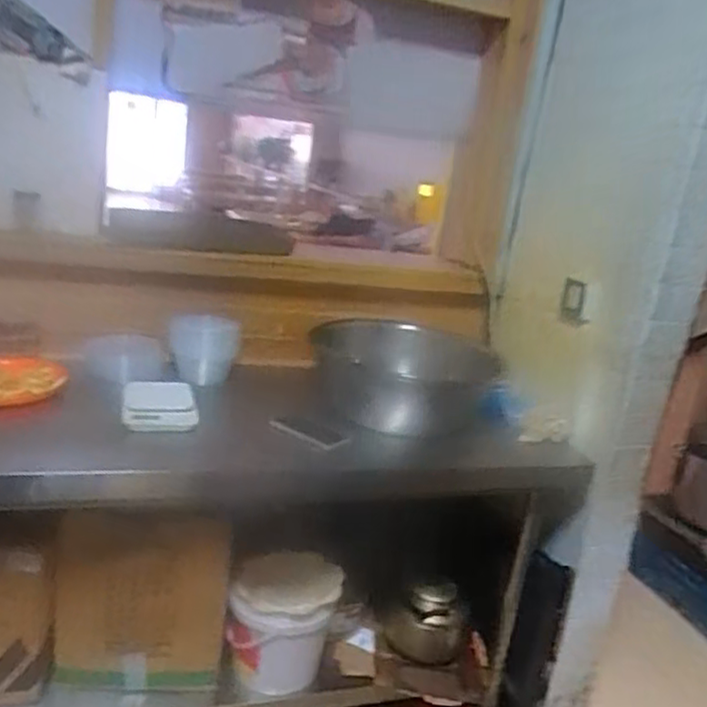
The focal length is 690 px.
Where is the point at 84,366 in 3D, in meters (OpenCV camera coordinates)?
(-0.612, 0.030, 1.566)

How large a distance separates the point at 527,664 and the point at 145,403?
118.3cm

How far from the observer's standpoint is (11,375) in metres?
1.493

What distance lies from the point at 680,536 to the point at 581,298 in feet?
4.027

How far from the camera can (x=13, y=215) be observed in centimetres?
152.7

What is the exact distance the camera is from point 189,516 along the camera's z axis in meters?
1.377

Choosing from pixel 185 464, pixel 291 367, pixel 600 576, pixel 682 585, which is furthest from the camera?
pixel 682 585

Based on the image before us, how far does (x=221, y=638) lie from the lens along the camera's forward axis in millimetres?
1483

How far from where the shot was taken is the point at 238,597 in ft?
4.975

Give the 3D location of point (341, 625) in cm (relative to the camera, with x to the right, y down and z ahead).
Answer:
(-3.1, 69.5, 176.0)

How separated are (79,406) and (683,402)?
214.0cm

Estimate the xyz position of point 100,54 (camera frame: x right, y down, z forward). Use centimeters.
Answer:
(-57.2, -67.4, 155.8)

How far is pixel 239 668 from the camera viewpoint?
1549mm

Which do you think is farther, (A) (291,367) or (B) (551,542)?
(A) (291,367)

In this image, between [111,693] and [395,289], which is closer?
[111,693]

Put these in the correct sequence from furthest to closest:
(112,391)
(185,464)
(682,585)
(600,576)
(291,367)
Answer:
1. (682,585)
2. (291,367)
3. (600,576)
4. (112,391)
5. (185,464)

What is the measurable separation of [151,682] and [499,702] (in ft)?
3.007

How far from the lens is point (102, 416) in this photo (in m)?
1.466

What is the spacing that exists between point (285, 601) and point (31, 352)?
794 millimetres

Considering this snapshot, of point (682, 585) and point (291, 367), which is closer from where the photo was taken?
point (291, 367)

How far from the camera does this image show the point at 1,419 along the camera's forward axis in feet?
4.667

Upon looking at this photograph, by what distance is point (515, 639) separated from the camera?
1.798 metres

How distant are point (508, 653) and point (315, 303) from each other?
1061 mm
